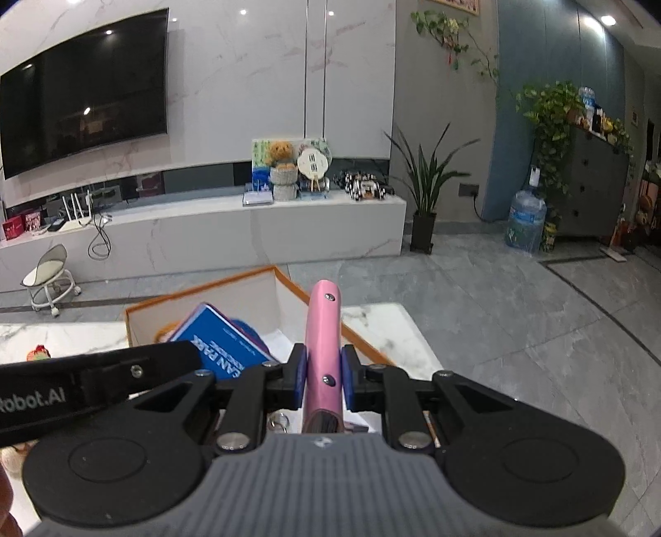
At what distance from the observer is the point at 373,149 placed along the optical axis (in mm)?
1584

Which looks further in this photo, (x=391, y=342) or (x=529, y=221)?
(x=529, y=221)

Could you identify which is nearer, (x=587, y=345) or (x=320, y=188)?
(x=587, y=345)

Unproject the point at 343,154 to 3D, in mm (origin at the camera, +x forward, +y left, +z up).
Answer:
(1571, -98, 661)

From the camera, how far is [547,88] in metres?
1.481

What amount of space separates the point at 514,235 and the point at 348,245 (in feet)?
3.766

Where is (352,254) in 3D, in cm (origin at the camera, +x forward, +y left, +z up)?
(158.4, -13.8, 11.8)

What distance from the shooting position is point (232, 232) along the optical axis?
4.575ft

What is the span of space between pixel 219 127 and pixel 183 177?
1.066 feet

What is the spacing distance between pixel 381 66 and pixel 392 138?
422mm

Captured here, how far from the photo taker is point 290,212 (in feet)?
4.636

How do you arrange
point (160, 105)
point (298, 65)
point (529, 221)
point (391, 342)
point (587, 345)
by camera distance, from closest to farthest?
point (391, 342) < point (587, 345) < point (160, 105) < point (298, 65) < point (529, 221)

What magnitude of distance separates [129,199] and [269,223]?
83.6 centimetres

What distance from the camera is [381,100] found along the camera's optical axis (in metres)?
1.454

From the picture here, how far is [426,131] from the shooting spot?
62.66 inches

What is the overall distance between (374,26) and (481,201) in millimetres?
1337

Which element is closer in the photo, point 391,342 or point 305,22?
point 391,342

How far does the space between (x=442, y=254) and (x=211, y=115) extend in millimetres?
1449

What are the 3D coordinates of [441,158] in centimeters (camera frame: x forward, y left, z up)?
(168.6, -69.9, 72.1)

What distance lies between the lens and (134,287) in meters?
1.294

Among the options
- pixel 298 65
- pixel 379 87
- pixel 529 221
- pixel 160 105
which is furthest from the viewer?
pixel 529 221

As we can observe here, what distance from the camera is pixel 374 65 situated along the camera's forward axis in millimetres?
1348

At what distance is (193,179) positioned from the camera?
1.470m
